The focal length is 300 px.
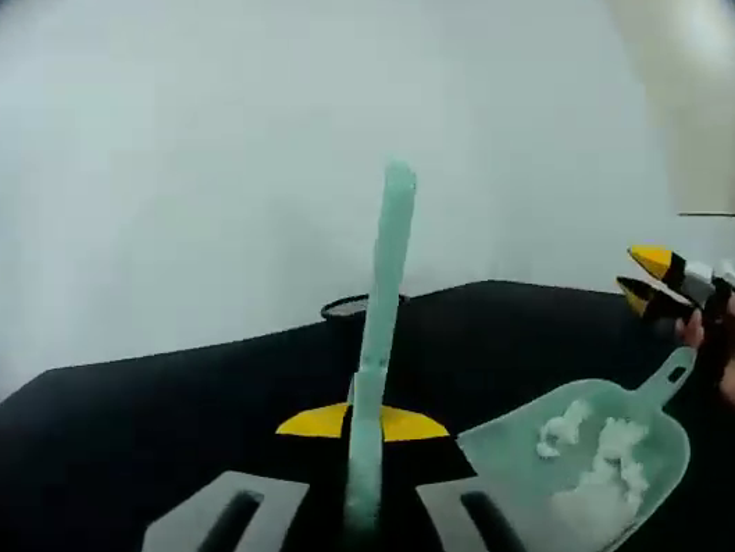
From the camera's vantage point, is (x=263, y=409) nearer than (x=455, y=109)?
Yes

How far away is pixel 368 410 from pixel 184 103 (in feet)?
2.180

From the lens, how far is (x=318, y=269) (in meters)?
0.606

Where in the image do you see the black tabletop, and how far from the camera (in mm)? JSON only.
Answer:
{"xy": [160, 401], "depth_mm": 292}

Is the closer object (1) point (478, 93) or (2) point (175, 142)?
(2) point (175, 142)

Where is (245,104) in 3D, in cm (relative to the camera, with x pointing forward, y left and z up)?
(50.2, 25.6, 35.7)

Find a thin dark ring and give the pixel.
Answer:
(350, 306)

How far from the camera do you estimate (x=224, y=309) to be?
1.782 feet

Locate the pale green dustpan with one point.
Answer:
[589,448]

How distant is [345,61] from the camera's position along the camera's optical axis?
0.564m

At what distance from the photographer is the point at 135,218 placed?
448 mm

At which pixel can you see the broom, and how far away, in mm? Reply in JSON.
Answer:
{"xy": [377, 346], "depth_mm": 87}

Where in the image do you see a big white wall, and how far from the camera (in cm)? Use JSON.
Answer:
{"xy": [229, 121], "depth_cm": 49.6}

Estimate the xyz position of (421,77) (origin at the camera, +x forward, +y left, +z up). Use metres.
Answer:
(0.640, -0.146, 0.524)

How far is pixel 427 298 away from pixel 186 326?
0.529 m

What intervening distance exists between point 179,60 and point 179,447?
2.363 ft

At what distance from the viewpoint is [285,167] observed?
55.5 cm

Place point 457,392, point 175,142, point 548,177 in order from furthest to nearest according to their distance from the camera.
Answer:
1. point 548,177
2. point 175,142
3. point 457,392

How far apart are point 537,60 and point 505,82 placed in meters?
0.116

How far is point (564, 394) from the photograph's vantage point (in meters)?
0.176

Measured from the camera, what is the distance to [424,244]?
697 millimetres

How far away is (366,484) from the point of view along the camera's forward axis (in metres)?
0.066
